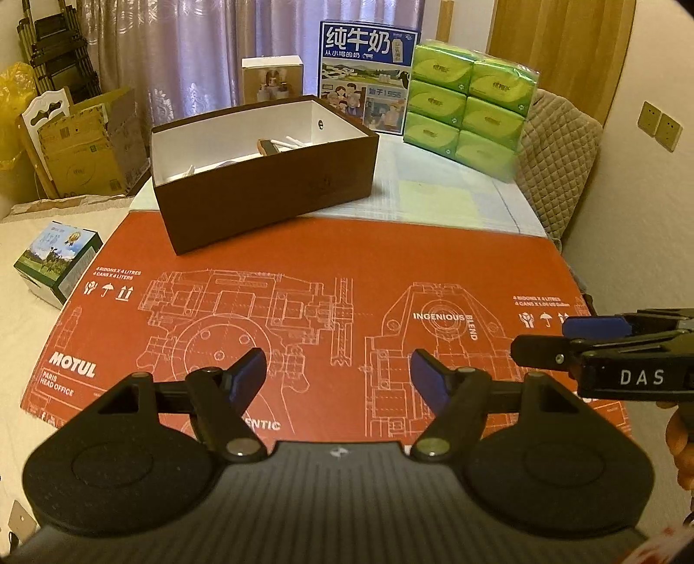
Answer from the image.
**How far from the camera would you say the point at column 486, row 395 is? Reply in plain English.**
Estimated at 0.078 m.

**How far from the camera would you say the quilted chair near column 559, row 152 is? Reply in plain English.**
Estimated at 0.758 m.

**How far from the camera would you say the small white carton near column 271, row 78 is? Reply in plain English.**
Estimated at 0.589 m.

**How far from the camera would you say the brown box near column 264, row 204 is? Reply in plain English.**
Estimated at 0.454 m.

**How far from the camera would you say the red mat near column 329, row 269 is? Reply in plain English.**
Estimated at 0.432 m.

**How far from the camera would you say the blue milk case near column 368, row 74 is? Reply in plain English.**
Estimated at 0.646 m.

